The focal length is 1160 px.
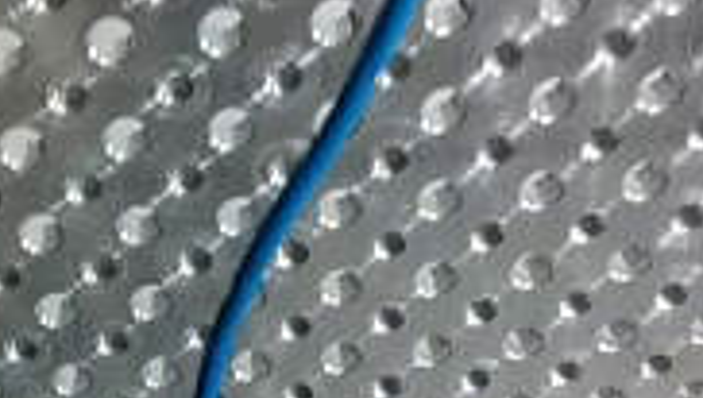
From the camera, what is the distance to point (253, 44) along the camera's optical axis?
0.699 feet

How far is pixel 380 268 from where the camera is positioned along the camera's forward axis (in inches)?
9.64

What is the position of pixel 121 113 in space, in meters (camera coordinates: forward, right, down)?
(0.217, -0.043, -0.016)

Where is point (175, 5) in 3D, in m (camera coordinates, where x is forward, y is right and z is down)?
(0.207, -0.031, -0.034)

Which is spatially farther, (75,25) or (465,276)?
(465,276)

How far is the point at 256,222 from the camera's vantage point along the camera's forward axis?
23.5cm

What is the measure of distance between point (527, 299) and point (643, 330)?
0.029 m

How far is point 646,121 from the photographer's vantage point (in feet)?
0.766

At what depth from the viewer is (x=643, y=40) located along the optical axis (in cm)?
22.4

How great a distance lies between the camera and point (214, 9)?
208 millimetres

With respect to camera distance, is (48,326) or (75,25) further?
(48,326)

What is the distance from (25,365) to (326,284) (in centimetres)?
6.9

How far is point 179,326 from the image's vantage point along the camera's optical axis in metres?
0.247

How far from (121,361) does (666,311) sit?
0.119 meters

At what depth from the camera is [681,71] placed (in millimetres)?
228

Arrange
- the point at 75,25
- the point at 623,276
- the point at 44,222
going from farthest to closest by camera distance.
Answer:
the point at 623,276, the point at 44,222, the point at 75,25
